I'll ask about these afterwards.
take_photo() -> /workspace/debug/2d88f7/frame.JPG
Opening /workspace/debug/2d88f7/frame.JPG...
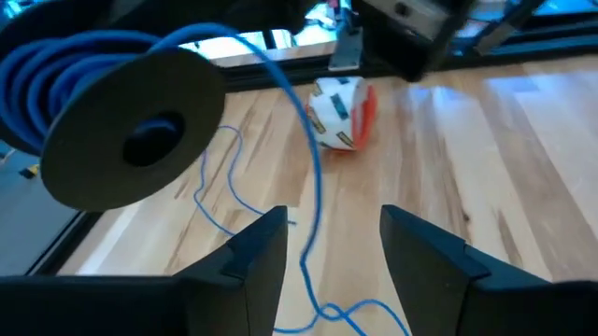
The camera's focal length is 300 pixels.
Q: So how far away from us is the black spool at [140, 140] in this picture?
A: Its depth is about 9.6 centimetres.
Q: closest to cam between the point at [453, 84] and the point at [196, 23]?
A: It's the point at [196, 23].
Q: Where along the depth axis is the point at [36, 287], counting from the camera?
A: It's about 3.6 centimetres away.
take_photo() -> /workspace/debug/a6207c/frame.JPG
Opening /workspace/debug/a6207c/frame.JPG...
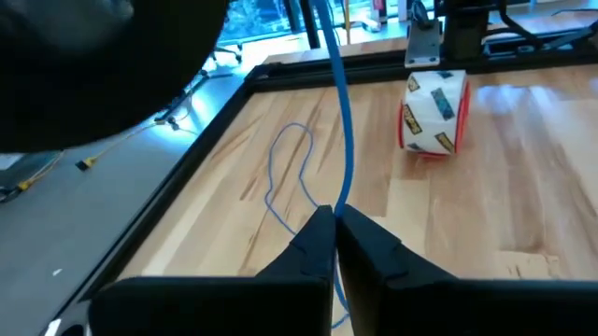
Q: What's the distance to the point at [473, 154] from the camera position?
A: Estimated at 32.8 centimetres.
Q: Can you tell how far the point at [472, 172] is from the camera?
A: Roughly 31.0 centimetres from the viewpoint.
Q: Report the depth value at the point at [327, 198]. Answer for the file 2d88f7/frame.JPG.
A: 34.1 centimetres.
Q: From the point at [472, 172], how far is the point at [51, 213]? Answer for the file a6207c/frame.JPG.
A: Roughly 239.7 centimetres.
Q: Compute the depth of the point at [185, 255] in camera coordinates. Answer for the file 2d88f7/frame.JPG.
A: About 32.5 centimetres.
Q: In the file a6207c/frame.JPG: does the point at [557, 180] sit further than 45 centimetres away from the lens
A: No.
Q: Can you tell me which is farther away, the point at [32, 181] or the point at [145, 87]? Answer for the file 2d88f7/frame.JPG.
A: It would be the point at [32, 181].
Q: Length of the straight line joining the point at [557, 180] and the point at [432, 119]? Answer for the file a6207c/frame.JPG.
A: approx 13.0 centimetres
